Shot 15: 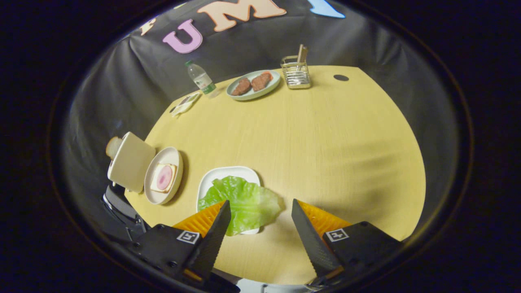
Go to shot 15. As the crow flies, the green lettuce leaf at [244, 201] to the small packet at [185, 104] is 64 centimeters.
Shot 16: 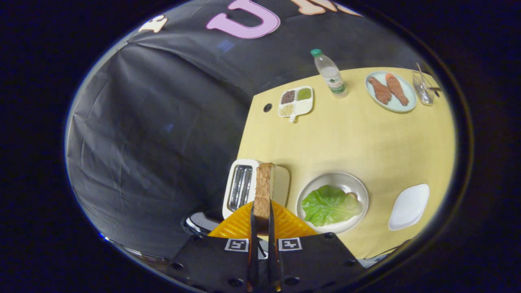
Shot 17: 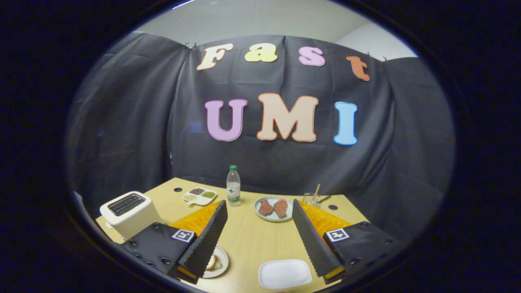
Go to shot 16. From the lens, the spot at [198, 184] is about 77 centimeters away.
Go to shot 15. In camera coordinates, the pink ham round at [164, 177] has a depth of 31 centimeters.
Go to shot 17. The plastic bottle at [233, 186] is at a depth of 57 centimeters.
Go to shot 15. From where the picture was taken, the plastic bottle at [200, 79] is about 42 centimeters away.
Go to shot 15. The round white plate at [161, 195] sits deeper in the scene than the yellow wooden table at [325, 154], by 6 centimeters.
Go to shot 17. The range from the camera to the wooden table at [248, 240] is 36 centimeters.
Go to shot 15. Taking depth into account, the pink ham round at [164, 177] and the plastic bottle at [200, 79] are 43 centimeters apart.
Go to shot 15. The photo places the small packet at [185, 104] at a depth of 56 centimeters.
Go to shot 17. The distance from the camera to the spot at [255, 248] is 32 centimeters.
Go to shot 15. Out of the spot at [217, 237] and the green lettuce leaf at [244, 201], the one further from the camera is the green lettuce leaf at [244, 201].
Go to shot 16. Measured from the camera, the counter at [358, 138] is 32 centimeters away.
